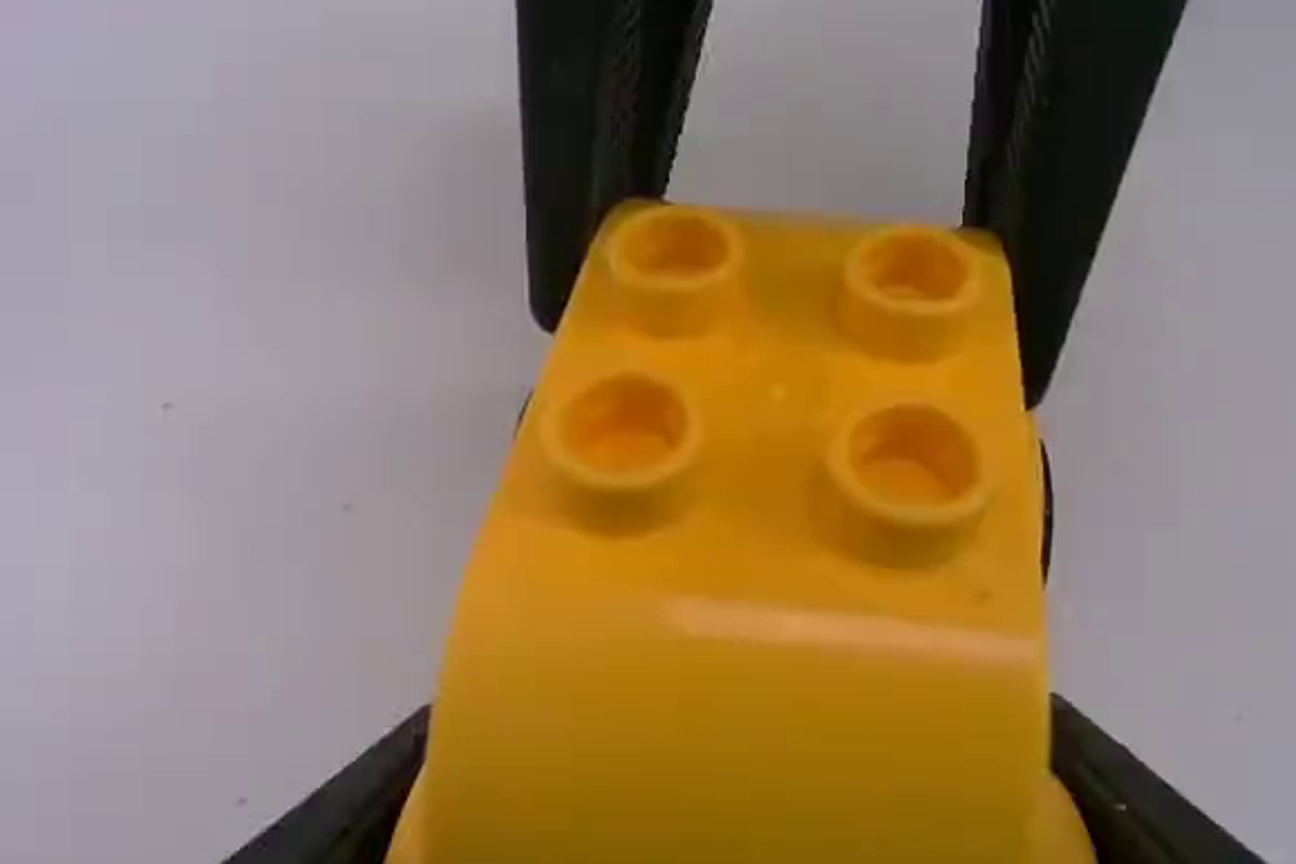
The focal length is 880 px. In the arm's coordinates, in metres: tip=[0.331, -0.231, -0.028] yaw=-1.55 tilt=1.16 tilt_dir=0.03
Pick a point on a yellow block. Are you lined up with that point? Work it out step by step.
Yellow block: pixel (742, 717)
Spot straight below the gripper: (737, 746)
Error right in the picture ≈ 0.002 m
Error up in the picture ≈ -0.015 m, ignoring height (the point only appears above the landing spot because of the viewpoint)
Picture right, in the arm's axes = (cos(yaw), sin(yaw)) = (cos(-1.55), sin(-1.55)) = (0.021, -1.000)
Picture up, in the arm's axes = (-sin(yaw), cos(yaw)) = (1.000, 0.021)
Move = error right · picture right + error up · picture up = 0.002 · (0.021, -1.000) + (-0.015) · (1.000, 0.021) = (-0.015, -0.002) m
Target = tip + move = (0.331, -0.231) + (-0.015, -0.002) = (0.316, -0.233) m
Length of the move = √((-0.015)² + (-0.002)²) = 0.015 m
Lined up (within 0.02 m)? 0.015 < 0.02, so yes
